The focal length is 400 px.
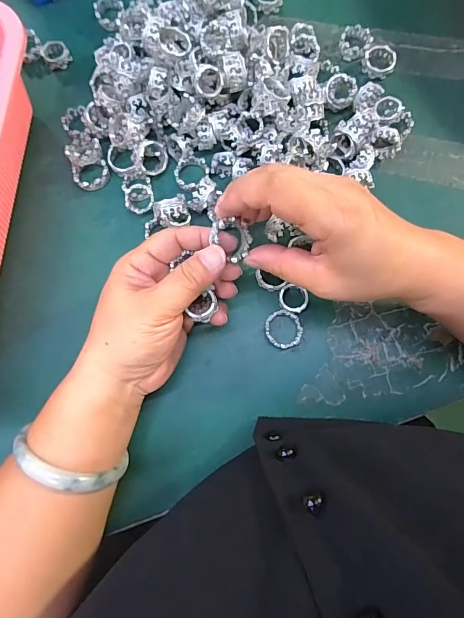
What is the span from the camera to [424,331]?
0.301m

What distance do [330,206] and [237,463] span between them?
0.517 ft

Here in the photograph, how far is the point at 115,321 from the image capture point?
234mm

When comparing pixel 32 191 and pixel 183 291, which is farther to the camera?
pixel 32 191

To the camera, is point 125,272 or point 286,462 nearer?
point 286,462

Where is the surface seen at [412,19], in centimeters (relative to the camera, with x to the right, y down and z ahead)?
(16.6, -26.7, 33.9)

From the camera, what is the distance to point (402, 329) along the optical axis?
0.303 m

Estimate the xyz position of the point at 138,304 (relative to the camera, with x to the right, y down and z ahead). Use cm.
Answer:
(-5.4, -0.4, 23.3)

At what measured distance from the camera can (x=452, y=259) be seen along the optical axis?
0.748 ft

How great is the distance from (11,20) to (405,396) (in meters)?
0.387

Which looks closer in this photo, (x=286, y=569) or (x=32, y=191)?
(x=286, y=569)

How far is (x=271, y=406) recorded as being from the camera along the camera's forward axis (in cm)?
29.9

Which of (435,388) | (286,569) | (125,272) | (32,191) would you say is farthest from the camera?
(32,191)

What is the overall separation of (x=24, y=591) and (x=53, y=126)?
330 mm

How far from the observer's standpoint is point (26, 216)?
0.325 meters

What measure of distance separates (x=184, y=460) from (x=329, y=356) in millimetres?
130

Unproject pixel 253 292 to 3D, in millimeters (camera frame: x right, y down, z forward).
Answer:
(17, -14, 309)

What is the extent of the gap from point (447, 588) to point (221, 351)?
18.9 centimetres

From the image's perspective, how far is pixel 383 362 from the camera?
30.1cm

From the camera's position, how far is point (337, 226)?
0.657 feet

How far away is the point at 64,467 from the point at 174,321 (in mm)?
101

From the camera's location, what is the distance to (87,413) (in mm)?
239

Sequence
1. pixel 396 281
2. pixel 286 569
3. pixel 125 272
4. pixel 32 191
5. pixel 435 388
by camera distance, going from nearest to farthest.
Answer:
pixel 286 569 < pixel 396 281 < pixel 125 272 < pixel 435 388 < pixel 32 191
